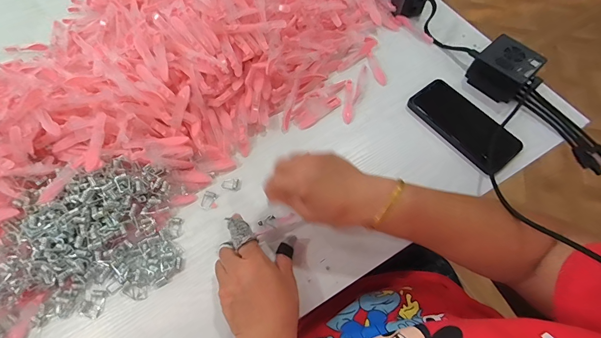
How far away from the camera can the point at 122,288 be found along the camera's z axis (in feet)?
1.211

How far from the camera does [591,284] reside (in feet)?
0.847

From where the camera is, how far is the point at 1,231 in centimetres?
37.0

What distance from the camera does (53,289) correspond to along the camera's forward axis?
0.361 meters

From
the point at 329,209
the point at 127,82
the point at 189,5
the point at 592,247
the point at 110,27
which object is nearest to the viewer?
the point at 329,209

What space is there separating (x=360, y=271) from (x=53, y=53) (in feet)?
1.972

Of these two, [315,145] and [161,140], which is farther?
[315,145]

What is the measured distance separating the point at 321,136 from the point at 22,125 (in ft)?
1.306

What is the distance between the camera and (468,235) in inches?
13.26

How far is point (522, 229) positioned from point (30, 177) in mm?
573

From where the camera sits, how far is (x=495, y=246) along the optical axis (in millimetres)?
329

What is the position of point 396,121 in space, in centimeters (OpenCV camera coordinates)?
(14.8, -7.3, 48.7)

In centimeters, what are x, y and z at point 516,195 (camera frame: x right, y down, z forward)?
(92.7, 11.4, 135.8)

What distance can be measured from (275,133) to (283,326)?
26.2cm

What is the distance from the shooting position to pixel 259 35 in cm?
46.2

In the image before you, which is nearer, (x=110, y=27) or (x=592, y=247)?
(x=110, y=27)

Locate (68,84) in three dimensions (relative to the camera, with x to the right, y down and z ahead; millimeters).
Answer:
(-322, -117, 439)

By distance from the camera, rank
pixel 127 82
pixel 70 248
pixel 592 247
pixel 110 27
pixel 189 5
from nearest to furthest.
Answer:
1. pixel 70 248
2. pixel 127 82
3. pixel 189 5
4. pixel 110 27
5. pixel 592 247

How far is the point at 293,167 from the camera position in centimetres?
33.7

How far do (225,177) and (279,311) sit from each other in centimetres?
19.9

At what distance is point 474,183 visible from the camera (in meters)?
0.438

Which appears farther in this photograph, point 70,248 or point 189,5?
point 189,5

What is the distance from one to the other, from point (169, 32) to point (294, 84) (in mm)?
190
